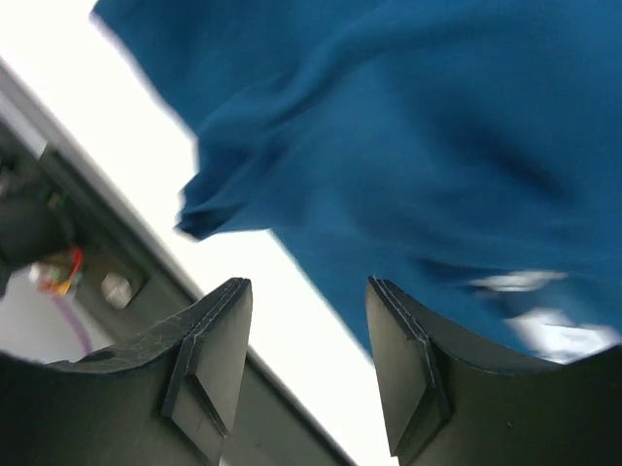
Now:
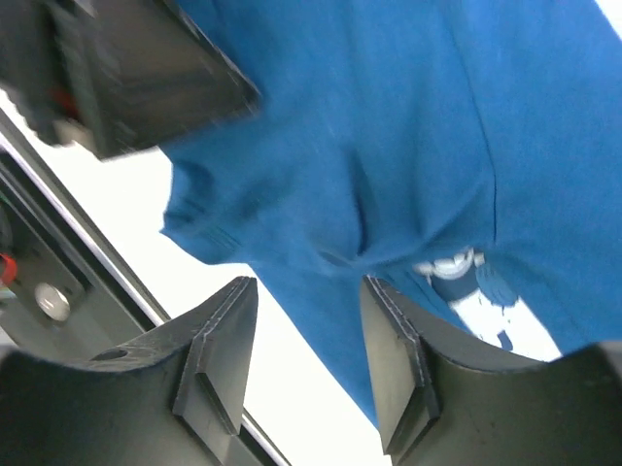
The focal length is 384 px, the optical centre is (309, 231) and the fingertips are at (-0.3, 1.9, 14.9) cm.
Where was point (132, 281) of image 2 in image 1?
[185, 274]
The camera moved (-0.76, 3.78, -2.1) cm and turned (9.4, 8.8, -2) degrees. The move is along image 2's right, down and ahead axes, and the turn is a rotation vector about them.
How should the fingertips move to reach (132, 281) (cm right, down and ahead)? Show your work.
In image 1: (185, 274)
Lens distortion: small
Corrected for the turn = (185, 274) rotated by (-9.4, -8.8, 2) degrees = (107, 339)
Parallax in y = 339 − 281 = 58 px
Pixels from centre = 339 − 231 = 108 px
Depth = (focal length × move down − pixels from centre × move ahead) ÷ parallax = (384 × 3.78 − 108 × (-2.1)) ÷ 58 = (1451.52 − (-226.8)) ÷ 58 = 1678.32 ÷ 58 = 28.9 cm
Right of the camera = (x − centre x) × depth ÷ focal length = (132 − 309) × 28.9 ÷ 384 = -13.3 cm
Down from the camera = (y − centre y) × depth ÷ focal length = (281 − 231) × 28.9 ÷ 384 = 3.8 cm
Offset = (right, down, depth) − fingertips = (-13.3, 3.8, 28.9) − (-0.3, 1.9, 14.9) = (-13.0, 1.9, 14.0) cm
Is that point where the fingertips would close? no
